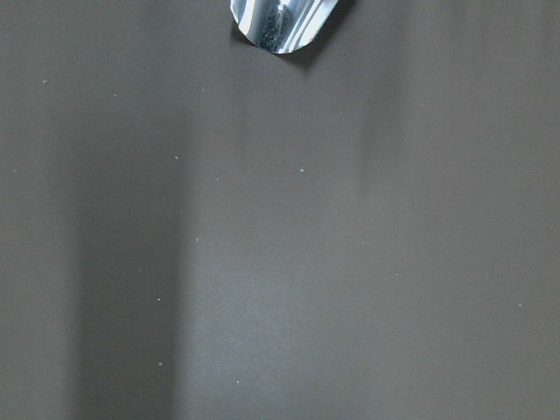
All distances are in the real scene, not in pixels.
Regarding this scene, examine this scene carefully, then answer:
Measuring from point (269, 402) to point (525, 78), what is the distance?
352 millimetres

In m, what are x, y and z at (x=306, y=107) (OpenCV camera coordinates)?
(0.021, -0.083, 0.331)

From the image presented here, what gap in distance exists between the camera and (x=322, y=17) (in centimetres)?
30.7

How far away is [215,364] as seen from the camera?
345 mm

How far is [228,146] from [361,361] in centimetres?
21.7

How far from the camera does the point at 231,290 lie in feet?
1.117

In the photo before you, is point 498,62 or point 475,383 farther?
point 475,383

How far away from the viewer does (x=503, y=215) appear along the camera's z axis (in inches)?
13.69

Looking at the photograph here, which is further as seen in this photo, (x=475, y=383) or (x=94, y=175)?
(x=475, y=383)

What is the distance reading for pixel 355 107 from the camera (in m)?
0.333

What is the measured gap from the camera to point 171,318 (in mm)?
340

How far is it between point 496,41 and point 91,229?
36.8 centimetres

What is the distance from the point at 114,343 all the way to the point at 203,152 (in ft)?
0.579

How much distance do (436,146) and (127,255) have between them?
0.273 metres

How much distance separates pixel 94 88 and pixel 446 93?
0.287m

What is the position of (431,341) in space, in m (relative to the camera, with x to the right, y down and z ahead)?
(0.132, 0.116, 0.354)

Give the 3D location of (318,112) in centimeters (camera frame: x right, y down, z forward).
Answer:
(3.0, -7.9, 33.2)

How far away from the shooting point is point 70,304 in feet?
1.097

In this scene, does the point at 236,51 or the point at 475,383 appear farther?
the point at 475,383

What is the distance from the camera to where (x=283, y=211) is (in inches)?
13.28

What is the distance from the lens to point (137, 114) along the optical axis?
1.065 feet
